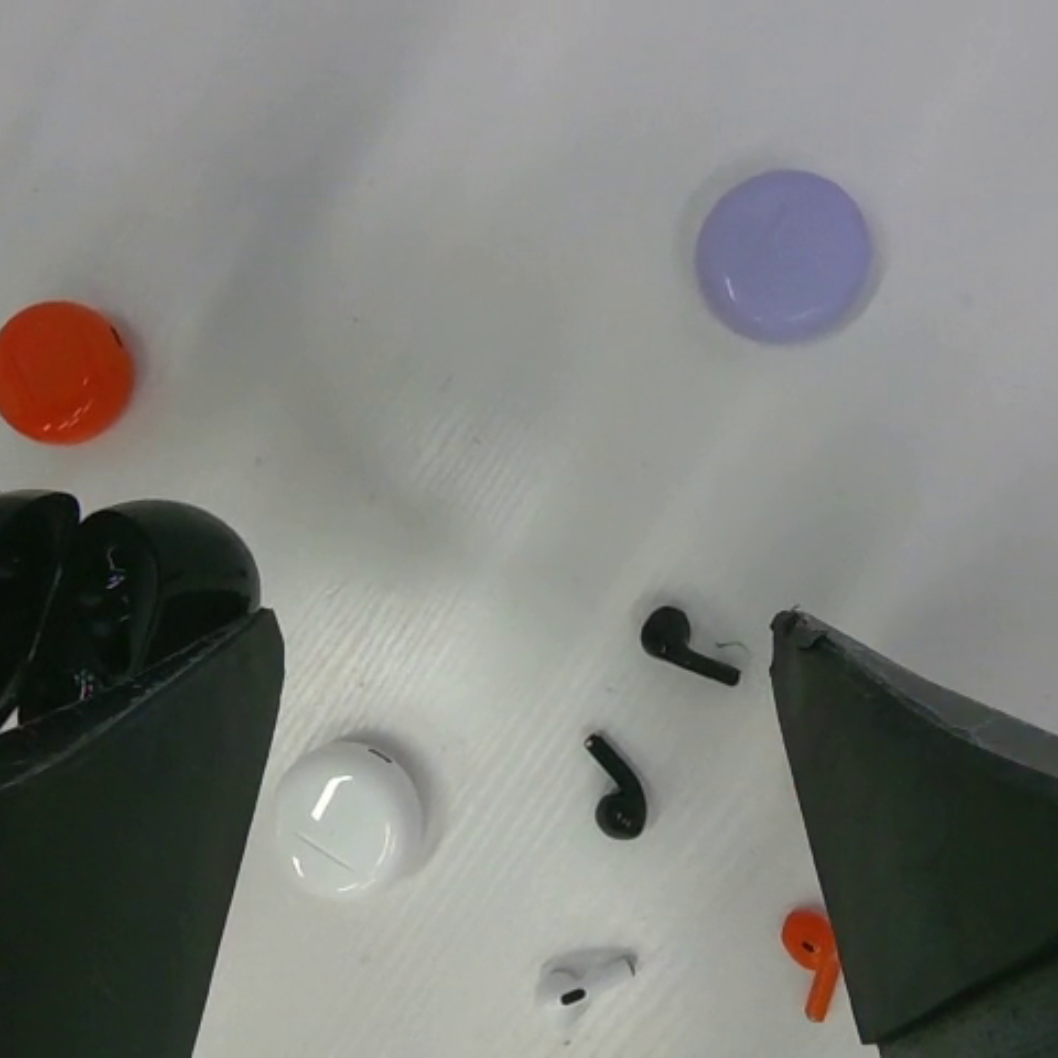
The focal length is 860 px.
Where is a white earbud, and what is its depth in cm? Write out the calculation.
Location: (567, 990)
Edge pixels: (547, 1008), (609, 958)
Size in the image = √((609 - 547)² + (1008 - 958)²) = 80 px
Physical size ≈ 2.4 cm
Depth = focal length · physical size / size in the image = 860 · 2.4 / 80 = 25.8 cm
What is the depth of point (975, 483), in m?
0.250
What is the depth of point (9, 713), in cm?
12.3
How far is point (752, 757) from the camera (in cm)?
26.1
